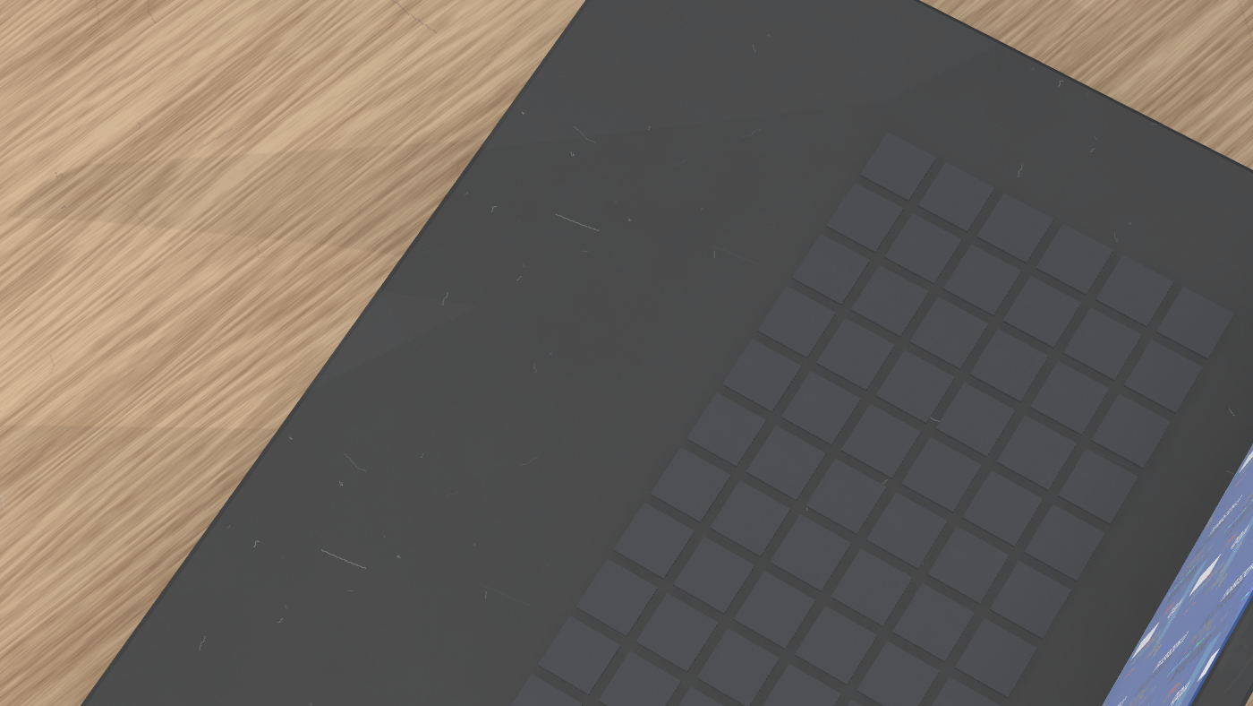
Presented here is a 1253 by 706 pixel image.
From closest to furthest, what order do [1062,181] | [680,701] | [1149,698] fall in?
1. [1149,698]
2. [680,701]
3. [1062,181]

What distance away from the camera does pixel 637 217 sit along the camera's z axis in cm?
83.2

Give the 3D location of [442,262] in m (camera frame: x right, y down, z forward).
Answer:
(-0.052, -0.026, 0.828)

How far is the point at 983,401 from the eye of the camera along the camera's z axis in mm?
805

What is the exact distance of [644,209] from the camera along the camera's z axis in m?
0.833

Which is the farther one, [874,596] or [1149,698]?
[874,596]

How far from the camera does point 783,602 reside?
2.570ft

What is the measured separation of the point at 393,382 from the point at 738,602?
0.116m

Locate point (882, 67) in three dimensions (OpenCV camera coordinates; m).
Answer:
(0.074, -0.083, 0.850)

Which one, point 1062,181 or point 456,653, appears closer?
point 456,653

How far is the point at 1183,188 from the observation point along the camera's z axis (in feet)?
2.726

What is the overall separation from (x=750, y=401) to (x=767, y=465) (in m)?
0.020

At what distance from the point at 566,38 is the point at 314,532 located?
0.167 metres

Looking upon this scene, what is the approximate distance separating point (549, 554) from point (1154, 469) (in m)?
0.167

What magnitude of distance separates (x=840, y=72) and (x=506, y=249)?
0.112 metres

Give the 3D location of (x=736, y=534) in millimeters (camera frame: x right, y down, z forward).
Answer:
(30, 49, 792)

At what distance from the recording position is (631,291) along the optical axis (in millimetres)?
823

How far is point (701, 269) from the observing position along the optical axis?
825mm

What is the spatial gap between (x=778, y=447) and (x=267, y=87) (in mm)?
193

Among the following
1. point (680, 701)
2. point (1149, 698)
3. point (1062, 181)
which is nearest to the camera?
point (1149, 698)

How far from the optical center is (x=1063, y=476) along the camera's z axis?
797mm

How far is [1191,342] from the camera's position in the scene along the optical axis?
0.810m
